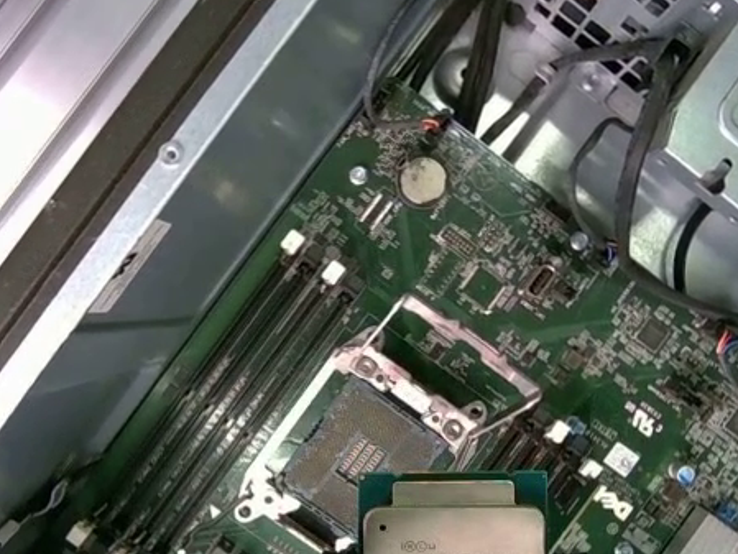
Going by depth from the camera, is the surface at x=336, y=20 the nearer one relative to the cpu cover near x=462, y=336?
Yes.
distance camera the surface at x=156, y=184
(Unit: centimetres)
13.6 cm.
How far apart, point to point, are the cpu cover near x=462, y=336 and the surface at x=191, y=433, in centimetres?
12.4 cm.
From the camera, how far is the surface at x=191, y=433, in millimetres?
281 mm.
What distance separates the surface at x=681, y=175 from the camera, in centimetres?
20.9 cm.
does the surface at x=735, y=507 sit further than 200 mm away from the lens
Yes.
